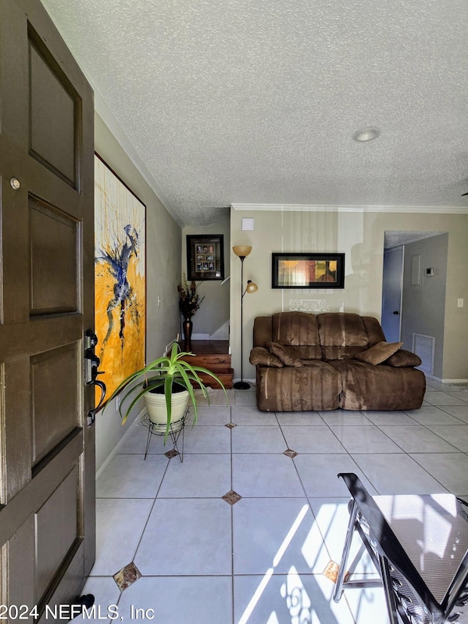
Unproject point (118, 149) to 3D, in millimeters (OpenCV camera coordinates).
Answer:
(-880, -1235, 2106)

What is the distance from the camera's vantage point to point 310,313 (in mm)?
3977

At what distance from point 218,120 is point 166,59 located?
57 centimetres

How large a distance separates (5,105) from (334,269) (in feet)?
12.9

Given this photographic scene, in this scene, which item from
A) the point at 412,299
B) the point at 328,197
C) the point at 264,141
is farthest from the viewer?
the point at 412,299

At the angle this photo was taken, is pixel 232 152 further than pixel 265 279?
No

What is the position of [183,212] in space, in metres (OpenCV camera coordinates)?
(-0.76, -1.52, 4.23)

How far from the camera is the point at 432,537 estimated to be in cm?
108

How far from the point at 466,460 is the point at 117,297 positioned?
2954mm

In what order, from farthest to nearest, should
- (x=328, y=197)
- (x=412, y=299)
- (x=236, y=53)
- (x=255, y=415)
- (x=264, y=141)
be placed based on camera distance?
(x=412, y=299)
(x=328, y=197)
(x=255, y=415)
(x=264, y=141)
(x=236, y=53)

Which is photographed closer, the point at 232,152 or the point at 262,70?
the point at 262,70

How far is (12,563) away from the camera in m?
0.75

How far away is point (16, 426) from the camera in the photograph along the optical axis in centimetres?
76

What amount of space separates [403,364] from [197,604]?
2916 mm

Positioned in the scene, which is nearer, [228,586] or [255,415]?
[228,586]

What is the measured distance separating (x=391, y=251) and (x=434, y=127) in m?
3.84

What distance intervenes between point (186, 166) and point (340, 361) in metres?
2.76

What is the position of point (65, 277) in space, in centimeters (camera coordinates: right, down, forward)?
(-61, -13, 100)

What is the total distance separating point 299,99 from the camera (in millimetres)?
1712

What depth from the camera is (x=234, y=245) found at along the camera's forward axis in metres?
3.96

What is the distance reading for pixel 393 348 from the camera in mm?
3217

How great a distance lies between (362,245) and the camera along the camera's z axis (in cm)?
405

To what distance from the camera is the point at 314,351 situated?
3.64 m
